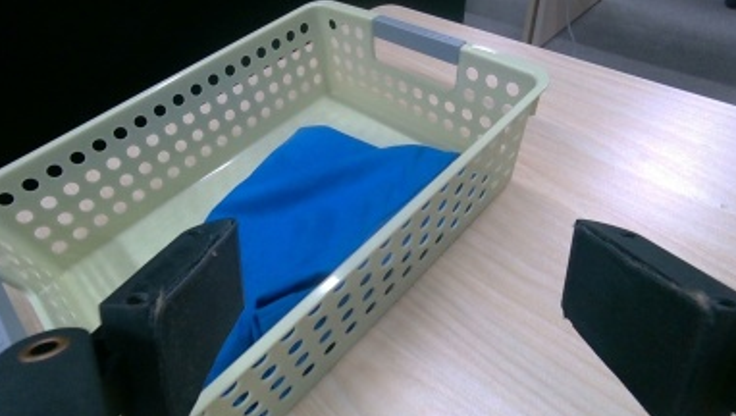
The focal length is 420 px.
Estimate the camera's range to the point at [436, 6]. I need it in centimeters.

140.0 cm.

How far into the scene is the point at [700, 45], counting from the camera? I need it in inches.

60.6 in.

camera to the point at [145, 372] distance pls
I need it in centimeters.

6.4 cm.

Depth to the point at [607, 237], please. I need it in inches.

3.3 in.

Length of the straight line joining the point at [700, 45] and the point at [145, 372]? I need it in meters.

2.032 m.

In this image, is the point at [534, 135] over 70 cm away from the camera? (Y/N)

N.

